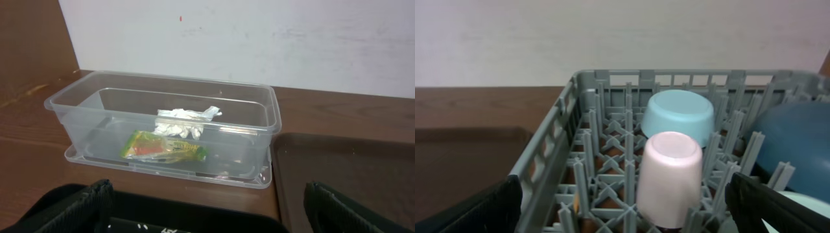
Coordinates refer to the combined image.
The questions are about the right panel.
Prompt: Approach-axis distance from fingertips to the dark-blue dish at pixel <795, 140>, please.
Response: 0.14m

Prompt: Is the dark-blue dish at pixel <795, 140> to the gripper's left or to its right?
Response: right

